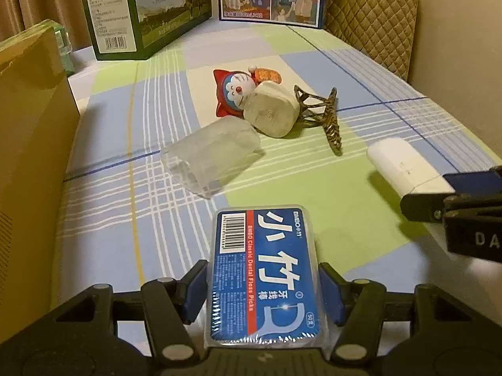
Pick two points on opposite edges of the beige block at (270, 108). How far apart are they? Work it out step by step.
Physical size ≈ 5.1 cm
Opposite edges: (249, 95), (295, 123)
Apparent size = √((295 − 249)² + (123 − 95)²) = 54 px
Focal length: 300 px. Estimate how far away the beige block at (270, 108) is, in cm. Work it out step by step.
Depth = focal length × physical size / apparent size = 300 × 5.1 / 54 = 28.3 cm
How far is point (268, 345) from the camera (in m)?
0.112
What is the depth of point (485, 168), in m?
0.258
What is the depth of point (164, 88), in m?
0.357
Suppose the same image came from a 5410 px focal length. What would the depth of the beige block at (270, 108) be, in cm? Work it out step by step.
Depth = focal length × physical size / apparent size = 5410 × 5.1 / 54 = 510.9 cm
